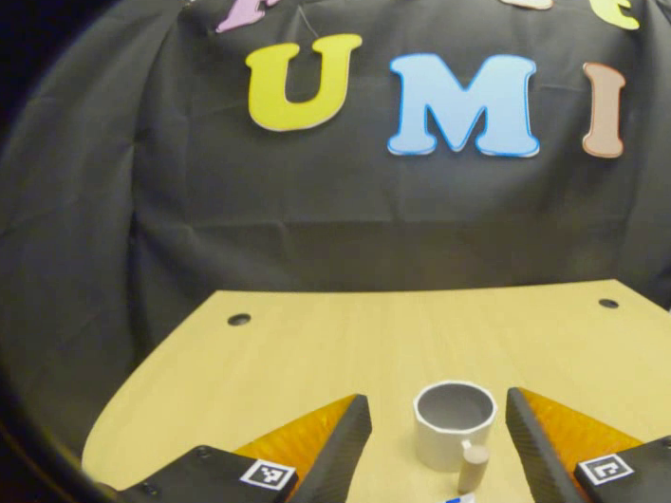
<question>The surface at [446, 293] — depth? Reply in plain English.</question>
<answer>The surface at [446, 293] has a depth from the camera of 709 millimeters.</answer>
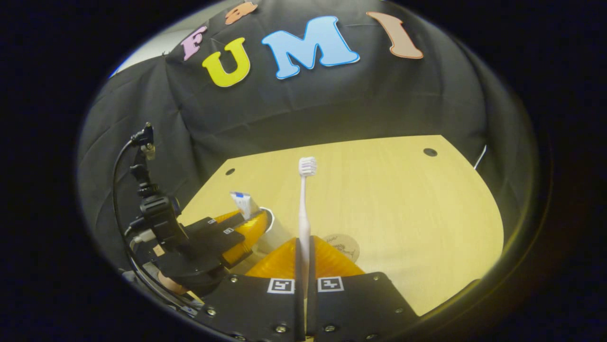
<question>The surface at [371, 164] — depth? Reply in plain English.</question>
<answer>The surface at [371, 164] has a depth from the camera of 441 millimeters.</answer>
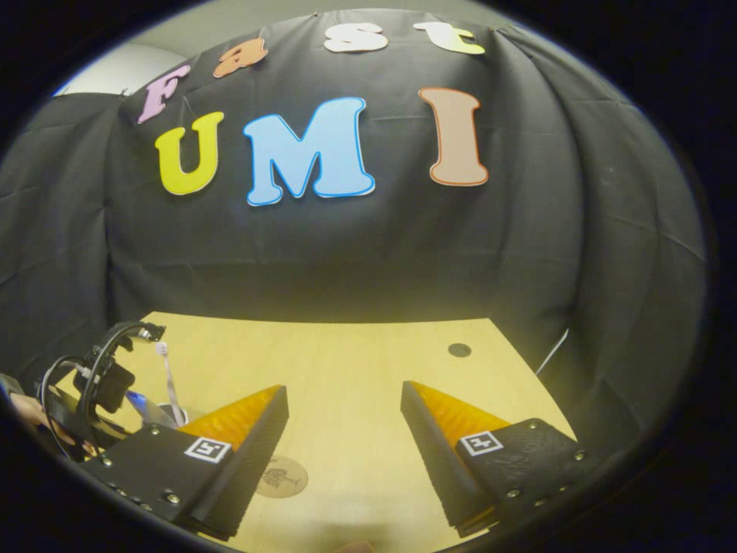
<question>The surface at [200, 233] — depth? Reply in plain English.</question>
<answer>The surface at [200, 233] has a depth from the camera of 648 millimeters.</answer>
